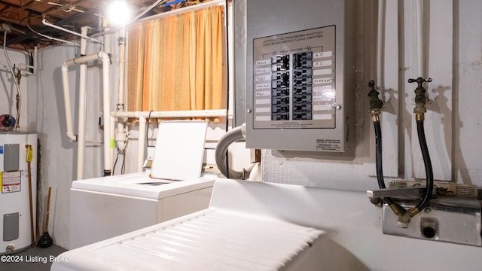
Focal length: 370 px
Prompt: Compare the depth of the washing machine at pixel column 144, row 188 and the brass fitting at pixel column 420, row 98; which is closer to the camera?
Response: the brass fitting

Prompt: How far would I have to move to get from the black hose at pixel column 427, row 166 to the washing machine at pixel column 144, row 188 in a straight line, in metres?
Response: 1.383 m

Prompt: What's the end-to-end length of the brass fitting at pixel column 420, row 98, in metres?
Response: 0.123 m

